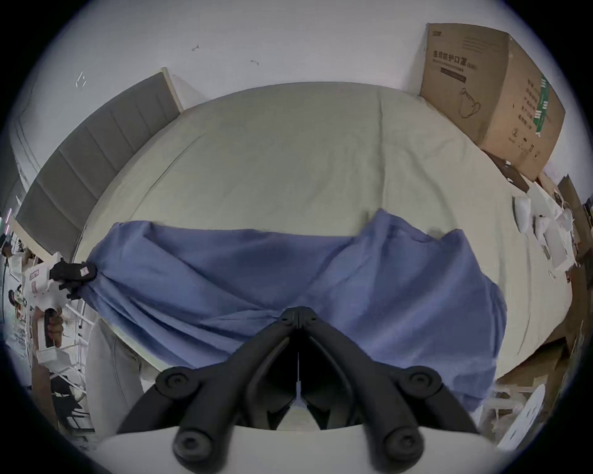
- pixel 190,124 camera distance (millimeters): 534
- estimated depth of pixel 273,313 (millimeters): 155
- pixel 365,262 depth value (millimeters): 169
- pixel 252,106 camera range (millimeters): 507
